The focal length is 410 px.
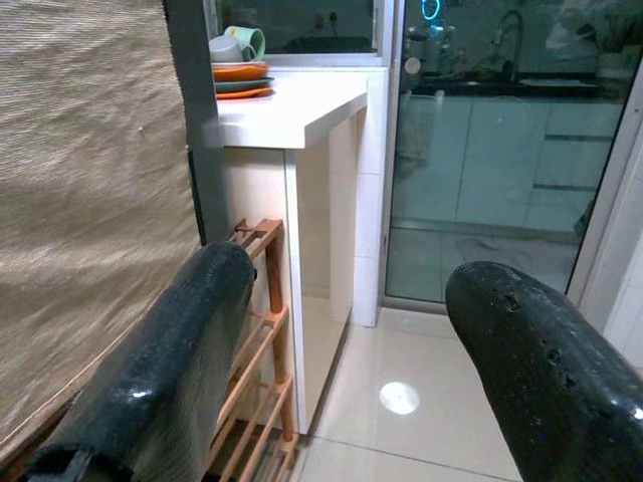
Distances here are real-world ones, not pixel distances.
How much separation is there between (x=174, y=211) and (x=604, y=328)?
1.140 metres

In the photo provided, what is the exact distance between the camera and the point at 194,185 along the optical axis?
446mm

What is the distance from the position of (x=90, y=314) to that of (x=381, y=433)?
0.814 meters

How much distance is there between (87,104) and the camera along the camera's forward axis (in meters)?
0.298

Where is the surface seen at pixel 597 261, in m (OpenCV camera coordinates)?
(0.765, 0.069, 1.064)

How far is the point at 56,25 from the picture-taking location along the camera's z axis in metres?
0.270

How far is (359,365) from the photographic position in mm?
1112

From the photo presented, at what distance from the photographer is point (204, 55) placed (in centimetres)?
44.7

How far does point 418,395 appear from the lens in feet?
3.346

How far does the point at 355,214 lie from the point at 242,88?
0.430 m

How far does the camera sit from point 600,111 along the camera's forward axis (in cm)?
98.2

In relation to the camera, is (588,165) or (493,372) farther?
(588,165)

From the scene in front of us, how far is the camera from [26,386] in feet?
0.896

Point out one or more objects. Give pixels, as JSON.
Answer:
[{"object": "white desk", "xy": [302, 111]}, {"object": "glass door", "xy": [492, 171]}]

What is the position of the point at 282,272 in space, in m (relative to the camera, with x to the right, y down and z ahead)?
(-0.058, 0.064, 0.703)

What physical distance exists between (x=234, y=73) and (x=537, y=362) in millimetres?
923

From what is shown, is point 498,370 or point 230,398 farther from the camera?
point 230,398

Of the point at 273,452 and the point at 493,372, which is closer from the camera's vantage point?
the point at 493,372
